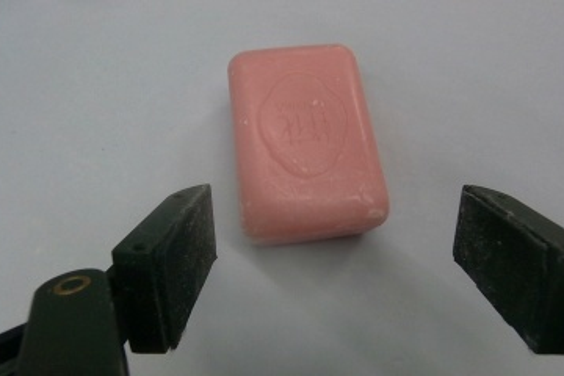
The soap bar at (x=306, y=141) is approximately 5 centimetres in width.
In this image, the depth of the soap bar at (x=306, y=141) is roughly 12 centimetres.
